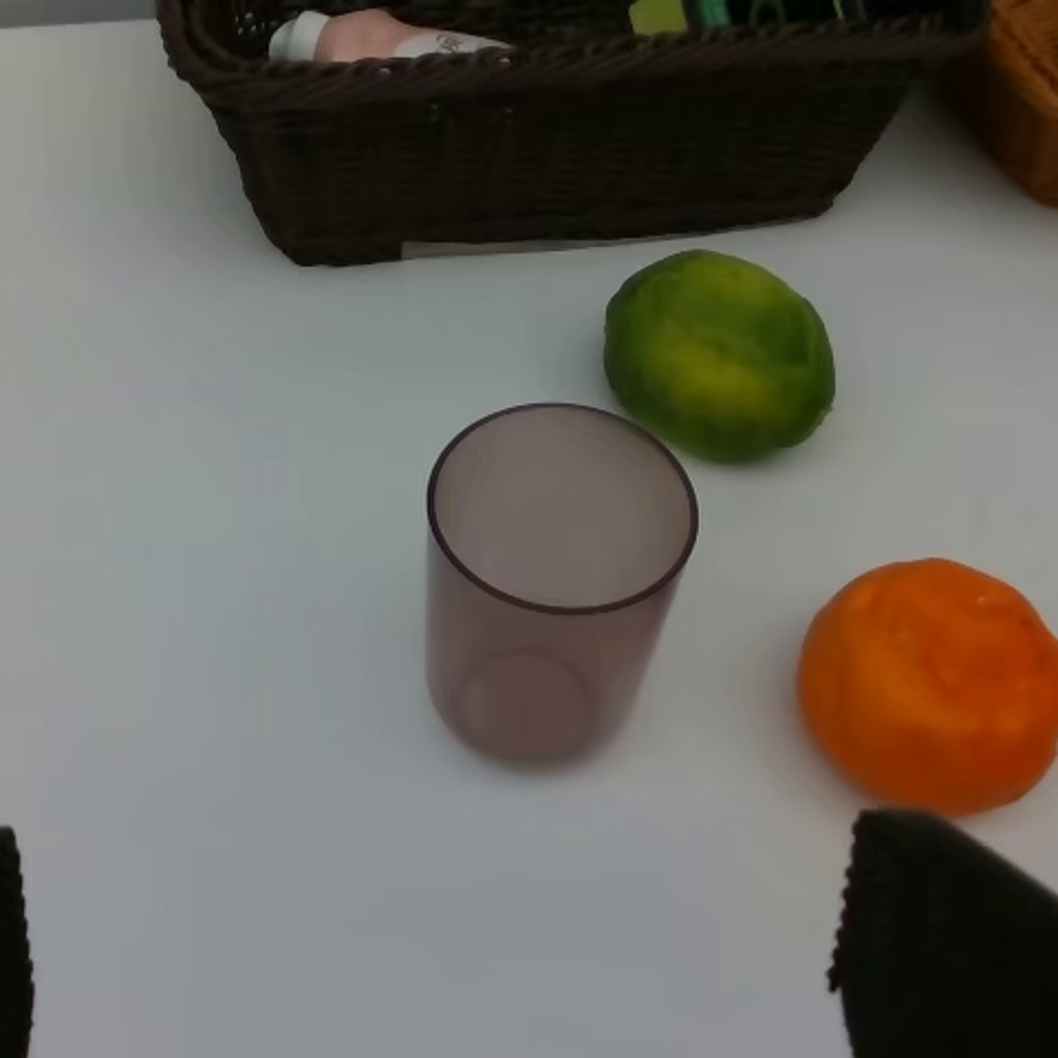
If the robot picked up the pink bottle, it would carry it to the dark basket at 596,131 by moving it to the right in the frame.
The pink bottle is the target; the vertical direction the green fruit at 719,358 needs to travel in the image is up.
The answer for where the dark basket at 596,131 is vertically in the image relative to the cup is up.
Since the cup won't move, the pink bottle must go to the right in the image to meet it.
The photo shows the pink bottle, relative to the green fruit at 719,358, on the left.
